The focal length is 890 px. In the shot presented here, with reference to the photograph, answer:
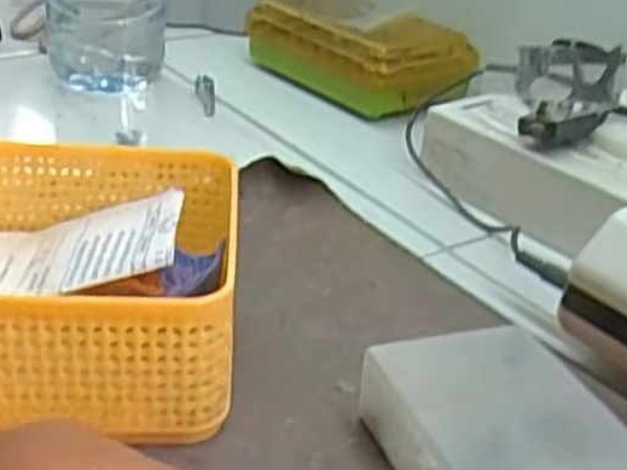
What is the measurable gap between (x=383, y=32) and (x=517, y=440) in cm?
40.9

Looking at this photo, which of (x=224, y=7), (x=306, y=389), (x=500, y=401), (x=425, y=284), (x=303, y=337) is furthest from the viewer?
(x=224, y=7)

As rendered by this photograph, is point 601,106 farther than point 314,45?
No

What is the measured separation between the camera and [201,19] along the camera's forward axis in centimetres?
84.5

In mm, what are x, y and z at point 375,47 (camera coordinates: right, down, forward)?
(42, -129, 623)

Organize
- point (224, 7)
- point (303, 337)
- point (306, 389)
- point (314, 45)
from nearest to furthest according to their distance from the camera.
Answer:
point (306, 389) < point (303, 337) < point (314, 45) < point (224, 7)

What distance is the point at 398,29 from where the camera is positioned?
2.150 feet

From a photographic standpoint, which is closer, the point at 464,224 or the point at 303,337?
the point at 303,337

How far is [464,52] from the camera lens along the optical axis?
624mm

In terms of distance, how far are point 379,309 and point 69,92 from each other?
0.35 m

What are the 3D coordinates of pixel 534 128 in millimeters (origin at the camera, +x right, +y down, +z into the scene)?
(121, -58, 492)

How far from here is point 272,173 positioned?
521 millimetres

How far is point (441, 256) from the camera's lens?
0.48m

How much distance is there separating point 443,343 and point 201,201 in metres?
0.14

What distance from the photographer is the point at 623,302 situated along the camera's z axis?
1.197 feet

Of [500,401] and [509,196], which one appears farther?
[509,196]

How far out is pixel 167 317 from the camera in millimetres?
300

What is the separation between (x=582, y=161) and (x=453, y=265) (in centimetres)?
9.3

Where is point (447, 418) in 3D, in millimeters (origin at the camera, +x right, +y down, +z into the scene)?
(47, 64, 310)

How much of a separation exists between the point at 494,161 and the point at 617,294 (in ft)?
0.54

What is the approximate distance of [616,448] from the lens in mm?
296

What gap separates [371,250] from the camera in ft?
1.55
